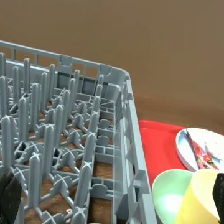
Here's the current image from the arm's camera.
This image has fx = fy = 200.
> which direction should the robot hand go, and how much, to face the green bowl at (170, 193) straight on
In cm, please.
8.0 centimeters to the right, 17.0 centimeters down.
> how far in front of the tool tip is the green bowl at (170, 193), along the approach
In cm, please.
14.8 centimeters.
